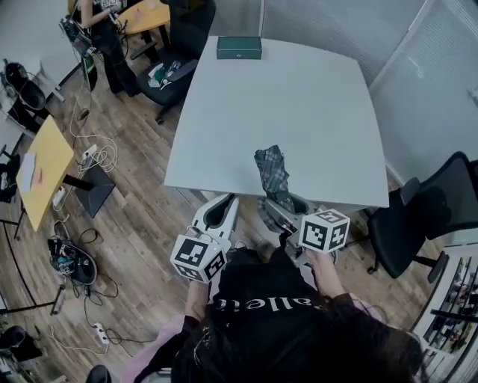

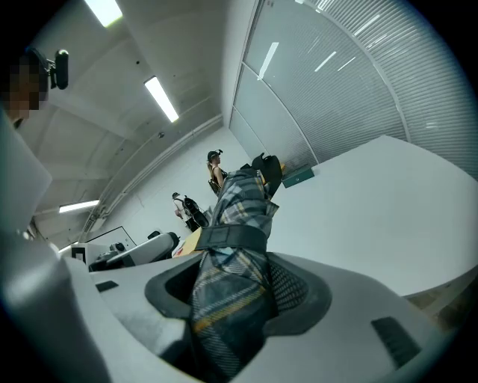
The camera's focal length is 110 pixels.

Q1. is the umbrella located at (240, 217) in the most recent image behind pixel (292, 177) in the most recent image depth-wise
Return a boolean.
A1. false

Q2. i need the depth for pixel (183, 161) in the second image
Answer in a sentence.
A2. Pixel (183, 161) in the second image appears at a camera distance of 3067 mm.

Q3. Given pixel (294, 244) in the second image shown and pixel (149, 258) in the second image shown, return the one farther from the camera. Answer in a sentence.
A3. Of pixel (294, 244) in the second image shown and pixel (149, 258) in the second image shown, the camera is farther from pixel (294, 244) in the second image shown.

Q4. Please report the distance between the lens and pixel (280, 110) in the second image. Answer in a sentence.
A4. From where the picture was taken, pixel (280, 110) in the second image is about 1256 mm away.

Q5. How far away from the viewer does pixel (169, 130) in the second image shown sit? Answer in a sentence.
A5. The camera sees pixel (169, 130) in the second image shown at a depth of 2563 mm.

